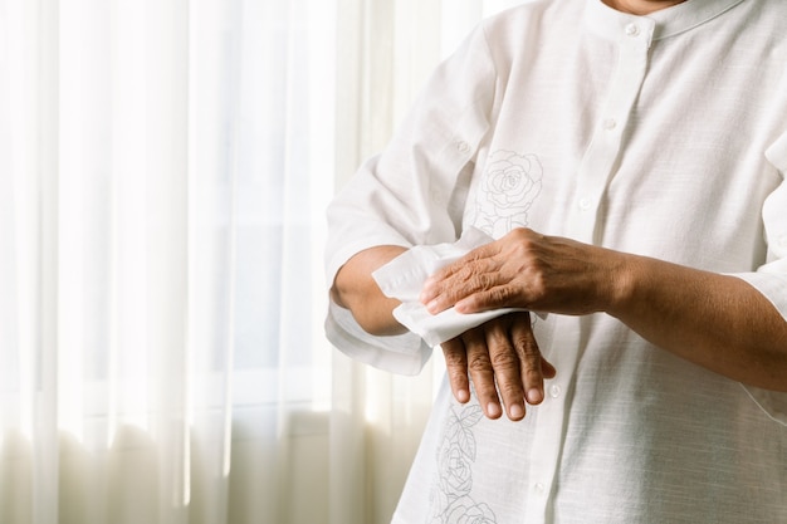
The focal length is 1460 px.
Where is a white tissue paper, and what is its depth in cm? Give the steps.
Location: (412, 282)
Edges: (424, 245), (439, 343)
Size in the image = √((439 - 424)² + (343 - 245)²) = 99 px
True size ≈ 9.0 cm
Distance = focal length · true size / size in the image = 1460 · 9.0 / 99 = 132.7 cm
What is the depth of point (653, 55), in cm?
137.9
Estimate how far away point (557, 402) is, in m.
1.315
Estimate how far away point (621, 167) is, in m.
1.344
